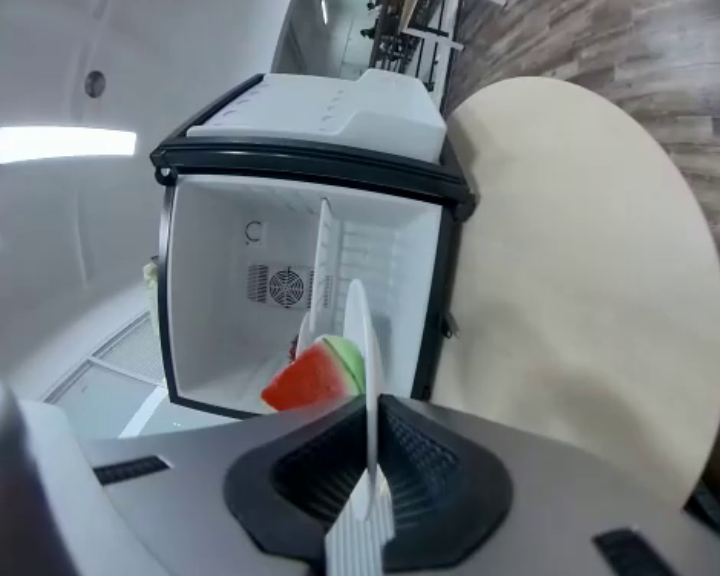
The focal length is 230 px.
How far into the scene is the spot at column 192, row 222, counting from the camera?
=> I'd say 34.9 cm.
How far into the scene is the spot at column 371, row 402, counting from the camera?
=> I'd say 9.9 cm.
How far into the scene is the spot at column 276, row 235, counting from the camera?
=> I'd say 52.4 cm.
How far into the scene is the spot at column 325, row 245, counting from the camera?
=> I'd say 40.7 cm.
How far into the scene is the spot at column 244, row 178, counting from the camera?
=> I'd say 30.9 cm.
